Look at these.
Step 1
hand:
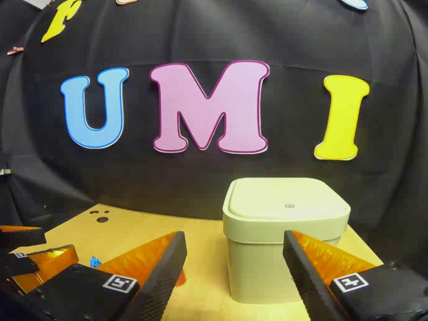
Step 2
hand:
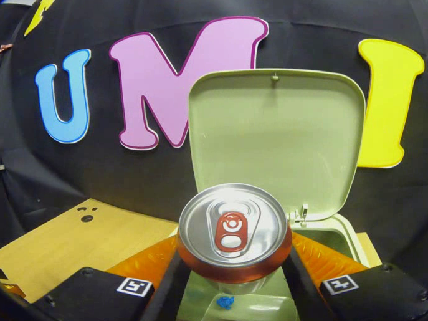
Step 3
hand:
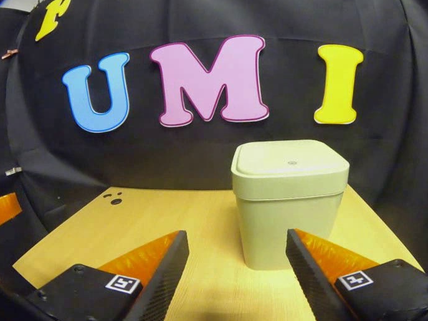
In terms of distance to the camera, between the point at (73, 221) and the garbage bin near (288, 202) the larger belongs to the point at (73, 221).
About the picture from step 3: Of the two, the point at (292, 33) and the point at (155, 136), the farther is the point at (155, 136).
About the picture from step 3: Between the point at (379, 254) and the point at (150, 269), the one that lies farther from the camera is the point at (379, 254).
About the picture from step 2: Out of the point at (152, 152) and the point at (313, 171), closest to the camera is the point at (313, 171).
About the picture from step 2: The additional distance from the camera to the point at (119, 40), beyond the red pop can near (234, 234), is 24.6 centimetres.
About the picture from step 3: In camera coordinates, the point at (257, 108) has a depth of 57.2 centimetres.
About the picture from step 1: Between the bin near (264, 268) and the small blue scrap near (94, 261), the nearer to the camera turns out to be the bin.
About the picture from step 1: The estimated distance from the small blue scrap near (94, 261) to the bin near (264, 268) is 47.7 centimetres.
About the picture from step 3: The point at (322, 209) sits 28.4 centimetres from the camera.
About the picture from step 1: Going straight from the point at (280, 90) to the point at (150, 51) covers 40.9 centimetres.
